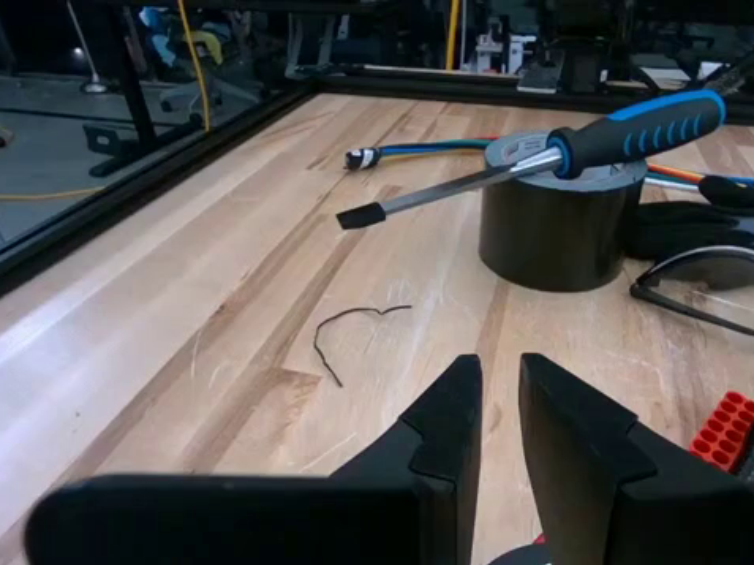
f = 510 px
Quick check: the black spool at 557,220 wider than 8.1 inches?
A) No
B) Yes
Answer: A
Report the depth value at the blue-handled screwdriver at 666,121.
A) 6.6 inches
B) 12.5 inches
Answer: B
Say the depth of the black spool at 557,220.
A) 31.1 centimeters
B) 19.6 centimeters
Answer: A
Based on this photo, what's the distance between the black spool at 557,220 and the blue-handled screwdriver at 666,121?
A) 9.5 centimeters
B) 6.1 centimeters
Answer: A
